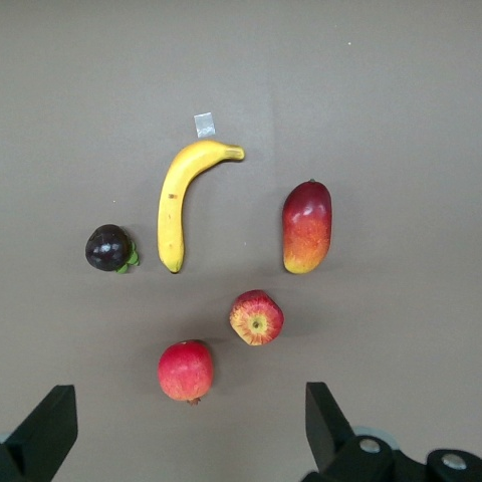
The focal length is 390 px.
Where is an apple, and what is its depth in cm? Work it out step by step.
Position in the image: (256, 316)
Endpoints: (237, 297), (274, 338)
Size in the image = √((274 - 237)² + (338 - 297)²) = 55 px
Actual size ≈ 7.1 cm
Depth = focal length × actual size / size in the image = 390 × 7.1 / 55 = 50.3 cm
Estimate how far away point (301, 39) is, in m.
0.50
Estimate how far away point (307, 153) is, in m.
0.52
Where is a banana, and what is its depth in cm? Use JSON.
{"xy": [205, 153], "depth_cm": 50.1}
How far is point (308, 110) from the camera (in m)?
0.52
